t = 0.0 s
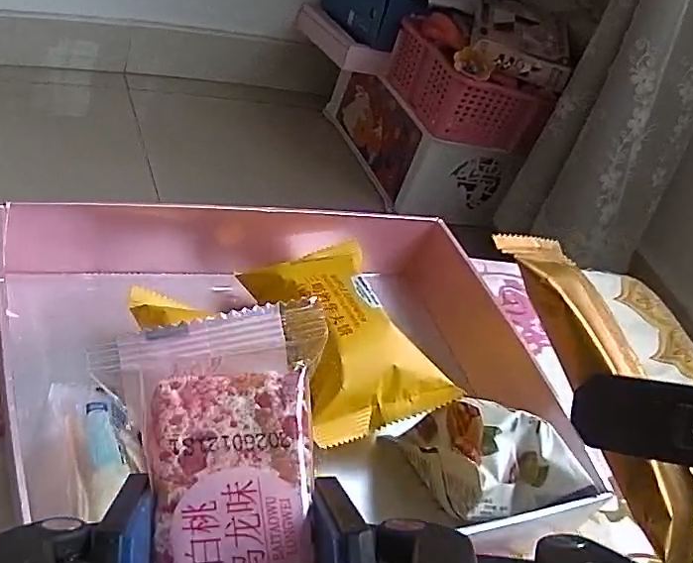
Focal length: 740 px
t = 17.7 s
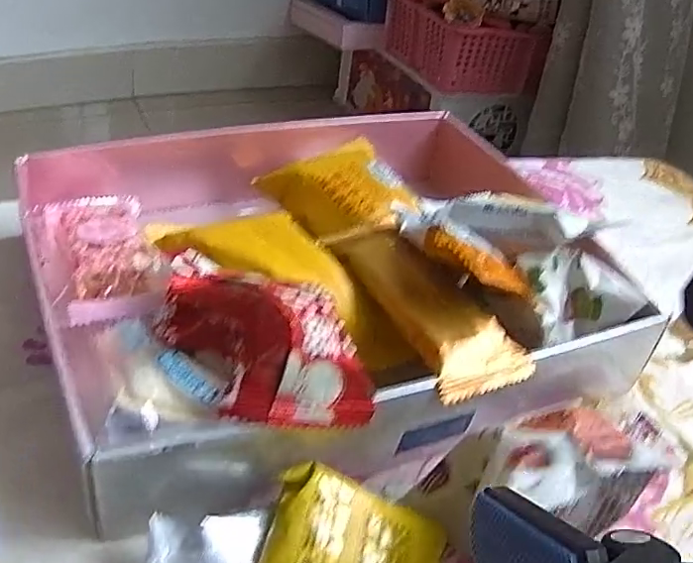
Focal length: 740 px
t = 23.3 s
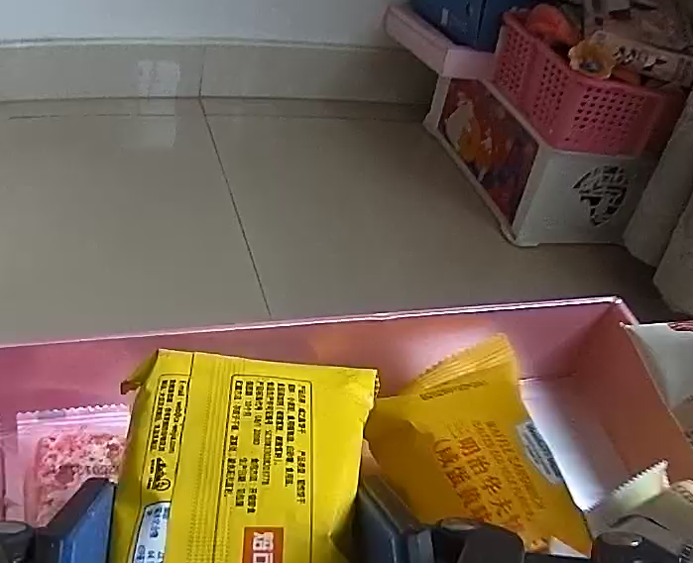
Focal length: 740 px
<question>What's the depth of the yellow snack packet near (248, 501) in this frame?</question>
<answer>13.7 cm</answer>
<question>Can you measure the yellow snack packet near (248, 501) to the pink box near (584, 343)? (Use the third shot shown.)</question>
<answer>20.7 cm</answer>
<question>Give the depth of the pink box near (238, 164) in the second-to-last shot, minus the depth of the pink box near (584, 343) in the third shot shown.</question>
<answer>8.6 cm</answer>
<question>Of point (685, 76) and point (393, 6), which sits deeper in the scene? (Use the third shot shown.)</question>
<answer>Point (393, 6)</answer>
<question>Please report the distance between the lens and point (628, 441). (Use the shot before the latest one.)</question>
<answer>22.7 cm</answer>
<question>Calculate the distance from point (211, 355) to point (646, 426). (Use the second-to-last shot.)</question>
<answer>18.5 cm</answer>
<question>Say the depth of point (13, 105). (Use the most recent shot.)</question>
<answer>100.1 cm</answer>
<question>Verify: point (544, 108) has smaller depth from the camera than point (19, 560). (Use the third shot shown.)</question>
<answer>No</answer>
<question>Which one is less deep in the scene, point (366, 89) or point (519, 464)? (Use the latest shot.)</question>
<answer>Point (519, 464)</answer>
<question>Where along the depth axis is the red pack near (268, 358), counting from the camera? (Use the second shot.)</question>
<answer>21.9 cm</answer>
